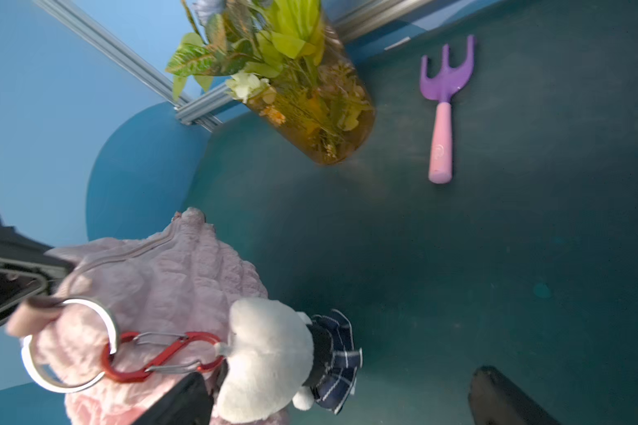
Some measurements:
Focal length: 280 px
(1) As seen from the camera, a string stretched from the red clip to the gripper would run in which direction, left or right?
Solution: right
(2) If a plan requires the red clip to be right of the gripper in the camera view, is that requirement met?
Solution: no
